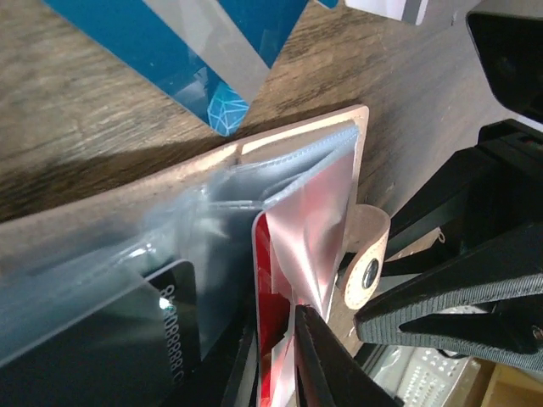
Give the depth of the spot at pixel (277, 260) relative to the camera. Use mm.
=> It's roughly 82 millimeters from the lens.
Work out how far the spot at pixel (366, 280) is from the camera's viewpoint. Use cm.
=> I'd say 11.0 centimeters.
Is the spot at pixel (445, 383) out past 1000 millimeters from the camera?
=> Nope.
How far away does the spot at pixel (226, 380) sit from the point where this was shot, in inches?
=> That's 2.2 inches.
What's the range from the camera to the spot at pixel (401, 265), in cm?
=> It's about 15.3 centimeters away.
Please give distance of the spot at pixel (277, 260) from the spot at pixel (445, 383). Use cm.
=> approx 70.6 centimeters
